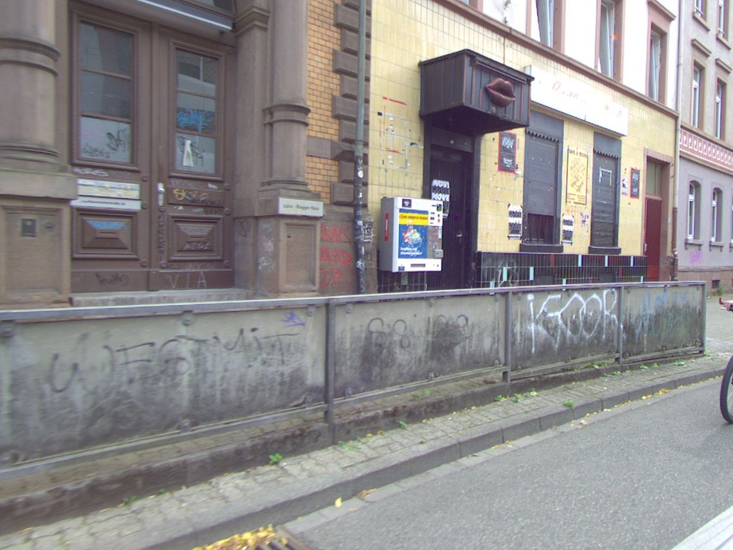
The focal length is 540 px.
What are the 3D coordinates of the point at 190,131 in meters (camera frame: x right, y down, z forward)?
(-2.12, -1.68, 6.67)

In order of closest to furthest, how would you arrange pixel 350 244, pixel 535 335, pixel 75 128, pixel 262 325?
pixel 262 325 → pixel 535 335 → pixel 75 128 → pixel 350 244

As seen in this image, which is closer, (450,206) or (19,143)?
(19,143)

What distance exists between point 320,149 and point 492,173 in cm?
369

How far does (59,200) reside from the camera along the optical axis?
4.90 m

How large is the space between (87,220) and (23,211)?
1.22m

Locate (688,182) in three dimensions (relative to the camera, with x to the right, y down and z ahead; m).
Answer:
(9.63, -2.65, 15.33)

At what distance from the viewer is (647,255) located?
13.4 metres

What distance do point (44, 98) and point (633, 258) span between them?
41.1ft

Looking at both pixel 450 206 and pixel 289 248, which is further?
pixel 450 206

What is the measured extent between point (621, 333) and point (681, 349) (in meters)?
1.44

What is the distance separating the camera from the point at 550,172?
35.2 feet

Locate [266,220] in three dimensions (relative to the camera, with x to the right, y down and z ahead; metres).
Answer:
(-1.17, -0.63, 6.50)

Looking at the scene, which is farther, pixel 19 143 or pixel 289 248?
pixel 289 248

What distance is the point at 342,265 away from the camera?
283 inches

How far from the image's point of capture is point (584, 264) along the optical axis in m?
11.5

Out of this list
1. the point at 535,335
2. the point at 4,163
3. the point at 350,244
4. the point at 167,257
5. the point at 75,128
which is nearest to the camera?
the point at 4,163

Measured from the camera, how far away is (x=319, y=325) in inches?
152

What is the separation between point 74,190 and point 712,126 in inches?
715

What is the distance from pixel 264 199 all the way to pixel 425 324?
2882 mm

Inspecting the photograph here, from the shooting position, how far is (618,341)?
6.31 meters

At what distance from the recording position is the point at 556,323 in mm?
5617

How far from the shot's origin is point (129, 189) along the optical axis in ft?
20.5
